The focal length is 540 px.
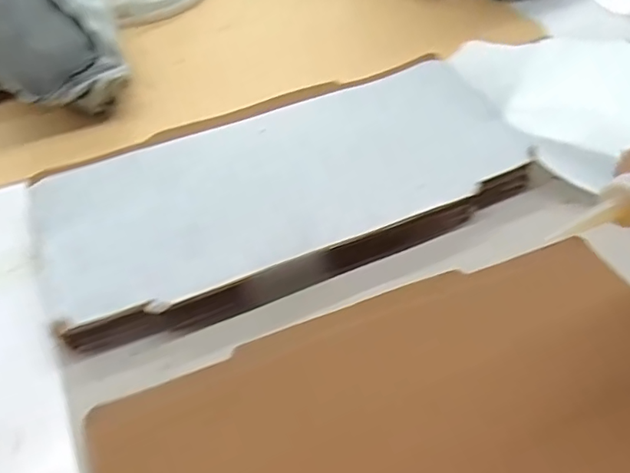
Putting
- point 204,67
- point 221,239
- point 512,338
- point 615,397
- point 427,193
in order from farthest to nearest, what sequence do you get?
point 204,67, point 512,338, point 615,397, point 427,193, point 221,239

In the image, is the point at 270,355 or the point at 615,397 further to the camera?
the point at 270,355

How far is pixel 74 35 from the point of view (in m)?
0.529

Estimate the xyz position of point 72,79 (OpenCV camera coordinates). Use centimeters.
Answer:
(-25.1, -16.2, 53.9)

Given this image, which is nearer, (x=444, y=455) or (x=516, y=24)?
(x=444, y=455)

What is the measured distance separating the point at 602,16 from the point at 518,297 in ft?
1.258

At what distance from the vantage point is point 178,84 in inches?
24.24

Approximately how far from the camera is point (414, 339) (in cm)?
62.5

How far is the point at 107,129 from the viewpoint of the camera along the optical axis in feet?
1.834

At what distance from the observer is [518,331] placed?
0.582m

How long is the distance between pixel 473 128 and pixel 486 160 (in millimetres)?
38

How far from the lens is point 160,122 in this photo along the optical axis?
579 mm

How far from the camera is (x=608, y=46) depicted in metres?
0.613

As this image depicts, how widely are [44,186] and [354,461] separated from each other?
43.6 centimetres

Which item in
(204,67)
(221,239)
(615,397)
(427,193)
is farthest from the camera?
(204,67)

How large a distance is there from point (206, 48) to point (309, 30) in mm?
144

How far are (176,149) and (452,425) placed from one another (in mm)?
420

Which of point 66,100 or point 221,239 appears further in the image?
point 66,100

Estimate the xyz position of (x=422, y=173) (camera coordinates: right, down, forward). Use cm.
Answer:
(9.5, -5.6, 48.6)

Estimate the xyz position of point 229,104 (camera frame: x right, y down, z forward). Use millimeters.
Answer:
(-102, -156, 632)

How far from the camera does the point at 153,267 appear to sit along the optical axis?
16.11 inches

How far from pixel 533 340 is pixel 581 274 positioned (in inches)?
3.41

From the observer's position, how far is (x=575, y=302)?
21.45 inches
